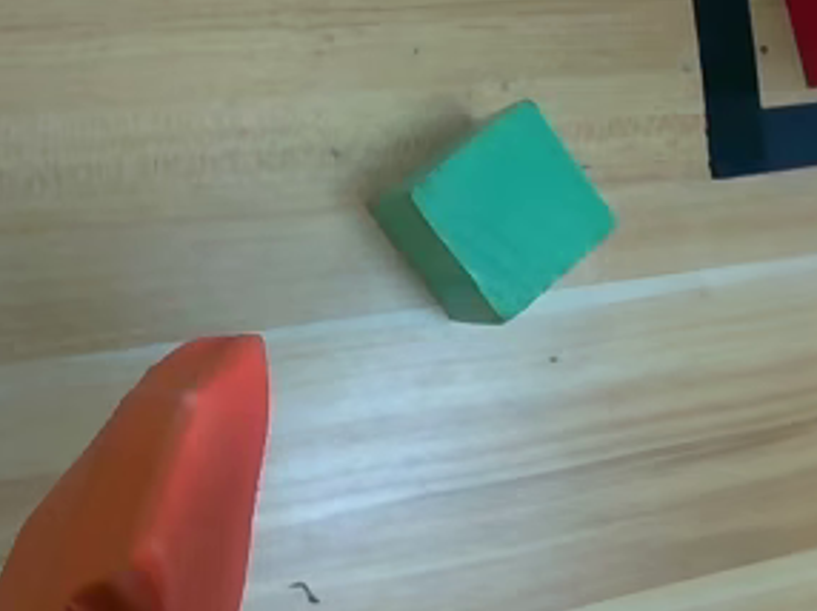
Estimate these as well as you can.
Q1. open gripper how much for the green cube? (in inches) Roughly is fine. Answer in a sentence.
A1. I'd estimate 2 inches.

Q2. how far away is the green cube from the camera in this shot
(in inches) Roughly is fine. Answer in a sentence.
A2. I'd say 11 inches.

